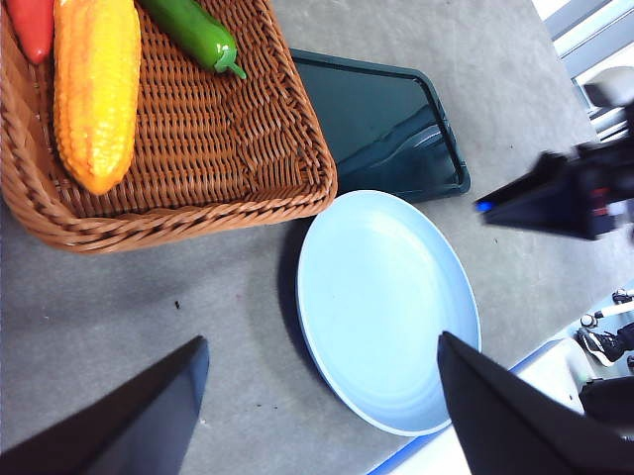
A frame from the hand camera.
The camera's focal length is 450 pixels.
Query: Is the corn at [95, 83] left or right of the robot hand?
A: right B: left
Result: B: left
Query: Are my finger tips less than 11 centimeters off from the green pepper at [193, 34]?
A: Yes B: No
Result: B: No
